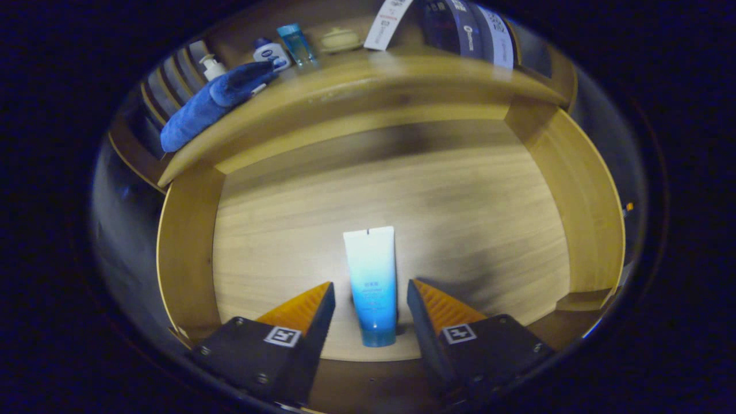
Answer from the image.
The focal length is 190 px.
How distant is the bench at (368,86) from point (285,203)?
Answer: 17.4 centimetres
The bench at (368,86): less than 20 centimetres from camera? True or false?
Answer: true
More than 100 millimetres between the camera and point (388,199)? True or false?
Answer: true
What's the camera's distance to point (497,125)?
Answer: 20.4 centimetres
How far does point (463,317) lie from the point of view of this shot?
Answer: 8.3 centimetres
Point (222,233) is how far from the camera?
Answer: 21.6 centimetres
